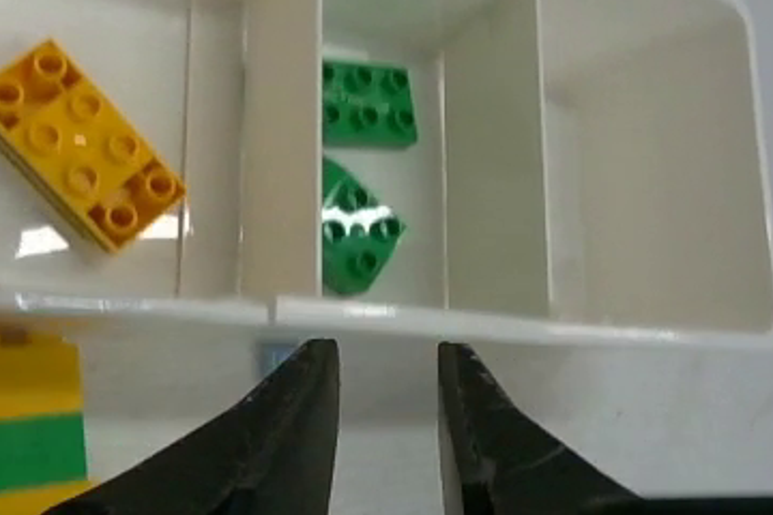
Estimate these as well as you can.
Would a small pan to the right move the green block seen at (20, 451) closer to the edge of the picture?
Yes
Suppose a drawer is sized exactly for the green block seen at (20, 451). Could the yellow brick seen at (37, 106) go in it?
No
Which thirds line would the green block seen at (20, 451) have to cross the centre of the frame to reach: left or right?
Right
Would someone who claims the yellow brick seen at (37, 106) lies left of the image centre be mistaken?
No
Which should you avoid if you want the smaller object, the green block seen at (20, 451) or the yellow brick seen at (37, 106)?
The yellow brick
